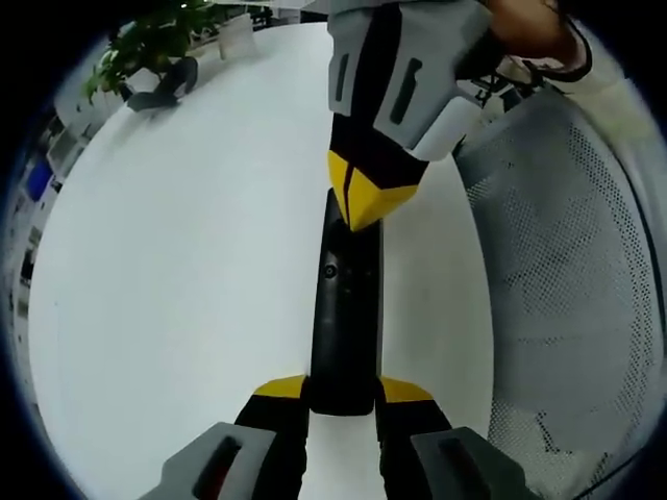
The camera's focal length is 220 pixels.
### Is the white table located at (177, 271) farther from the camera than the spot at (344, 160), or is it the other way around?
The white table located at (177, 271)

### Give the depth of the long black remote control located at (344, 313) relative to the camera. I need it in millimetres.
117 millimetres

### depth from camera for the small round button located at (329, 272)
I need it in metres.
0.133 metres

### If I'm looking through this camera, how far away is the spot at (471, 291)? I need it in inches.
5.9 inches

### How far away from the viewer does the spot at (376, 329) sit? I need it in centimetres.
11.3 centimetres

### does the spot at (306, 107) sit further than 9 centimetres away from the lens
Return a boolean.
True

